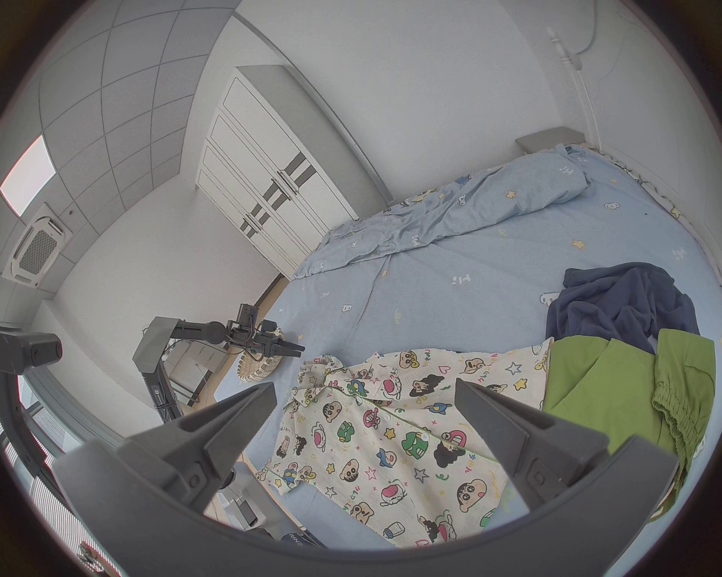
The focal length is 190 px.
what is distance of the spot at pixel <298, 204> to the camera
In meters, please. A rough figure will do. 1.5
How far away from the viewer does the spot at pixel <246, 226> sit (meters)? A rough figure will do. 2.0
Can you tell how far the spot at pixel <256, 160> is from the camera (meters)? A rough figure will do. 1.3
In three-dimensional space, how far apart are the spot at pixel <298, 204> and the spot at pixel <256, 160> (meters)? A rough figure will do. 0.5
